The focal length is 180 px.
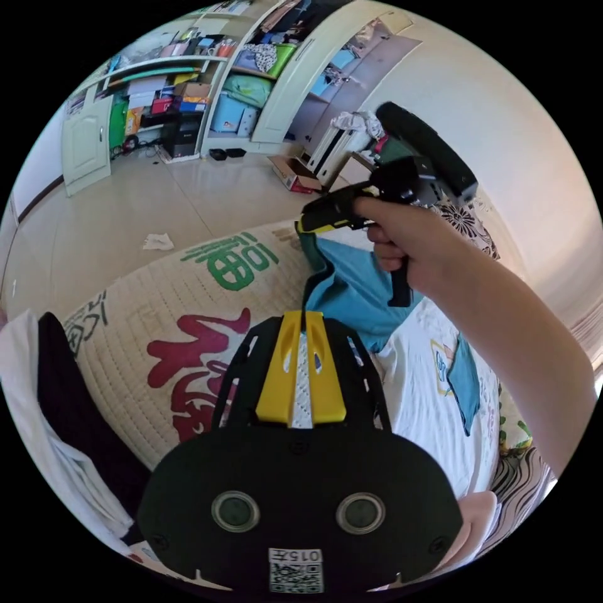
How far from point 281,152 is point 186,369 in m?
2.635

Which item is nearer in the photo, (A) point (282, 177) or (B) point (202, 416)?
(B) point (202, 416)

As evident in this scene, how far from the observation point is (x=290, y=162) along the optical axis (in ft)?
4.677

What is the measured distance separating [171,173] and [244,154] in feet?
2.800

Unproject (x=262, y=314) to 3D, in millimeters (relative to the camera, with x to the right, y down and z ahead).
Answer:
(-50, 9, 212)

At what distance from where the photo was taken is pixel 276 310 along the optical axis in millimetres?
224

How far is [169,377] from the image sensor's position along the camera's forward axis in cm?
13.2

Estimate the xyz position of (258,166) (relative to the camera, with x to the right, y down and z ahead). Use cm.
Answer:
(-46.5, -144.6, 144.7)

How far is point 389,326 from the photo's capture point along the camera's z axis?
0.294 metres

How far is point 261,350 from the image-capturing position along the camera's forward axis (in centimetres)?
8.8

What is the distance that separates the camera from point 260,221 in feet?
3.573

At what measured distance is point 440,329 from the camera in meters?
0.415

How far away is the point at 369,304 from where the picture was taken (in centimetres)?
29.7

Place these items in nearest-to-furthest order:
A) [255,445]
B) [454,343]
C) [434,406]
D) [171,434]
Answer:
[255,445] → [171,434] → [434,406] → [454,343]

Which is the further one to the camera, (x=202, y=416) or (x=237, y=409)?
(x=202, y=416)

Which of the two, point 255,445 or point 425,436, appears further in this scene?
point 425,436

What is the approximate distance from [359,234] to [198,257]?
1.319ft

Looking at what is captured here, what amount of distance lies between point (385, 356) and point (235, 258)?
0.275 m

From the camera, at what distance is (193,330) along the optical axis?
0.536ft

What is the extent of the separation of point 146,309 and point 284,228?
0.909ft

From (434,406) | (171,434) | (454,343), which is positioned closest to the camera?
(171,434)

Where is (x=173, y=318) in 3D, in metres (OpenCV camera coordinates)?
(-0.139, 0.012, 0.158)

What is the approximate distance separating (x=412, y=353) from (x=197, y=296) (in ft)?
1.225
